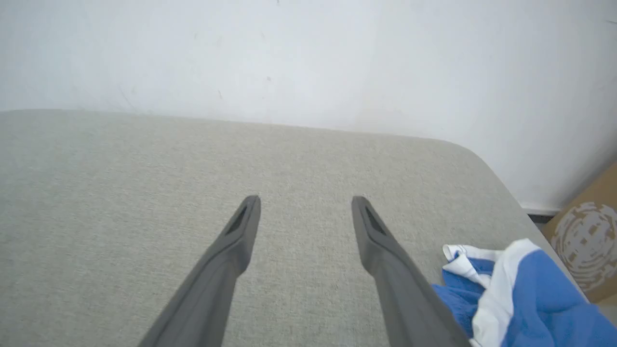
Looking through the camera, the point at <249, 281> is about 22.0 centimetres away.
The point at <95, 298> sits 20.1 centimetres from the camera.
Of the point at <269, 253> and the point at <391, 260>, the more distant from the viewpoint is the point at <269, 253>.
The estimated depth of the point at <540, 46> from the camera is 44.1 centimetres.
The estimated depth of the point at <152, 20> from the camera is 47.8 centimetres.
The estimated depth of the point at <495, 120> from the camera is 54.9 centimetres.
